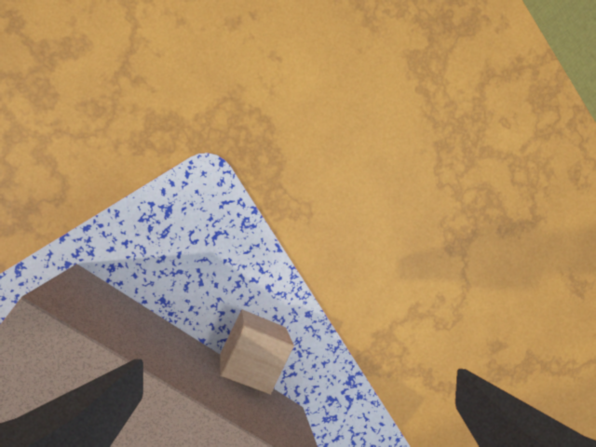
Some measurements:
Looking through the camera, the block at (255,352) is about 0.24 m away.
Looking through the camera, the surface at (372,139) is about 0.28 m away.
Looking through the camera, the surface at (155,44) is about 0.24 m away.
